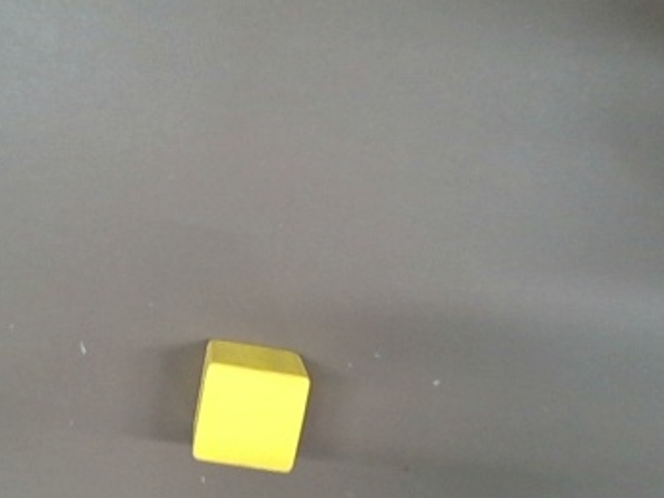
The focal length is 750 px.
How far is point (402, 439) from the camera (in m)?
0.41
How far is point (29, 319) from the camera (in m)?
0.39
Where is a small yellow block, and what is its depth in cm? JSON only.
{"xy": [255, 387], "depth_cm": 35.3}
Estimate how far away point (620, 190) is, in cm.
38.1
